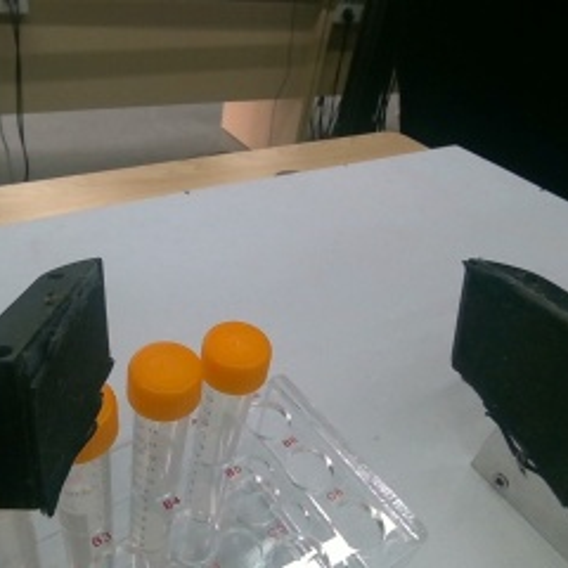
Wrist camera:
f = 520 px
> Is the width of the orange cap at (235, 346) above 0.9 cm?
yep
